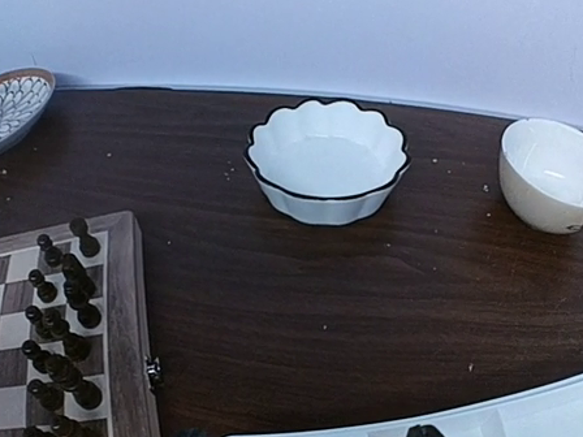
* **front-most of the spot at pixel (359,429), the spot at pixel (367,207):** The spot at pixel (359,429)
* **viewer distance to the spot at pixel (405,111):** 48.4 centimeters
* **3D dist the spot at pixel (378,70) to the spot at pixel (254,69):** 15.3 centimeters
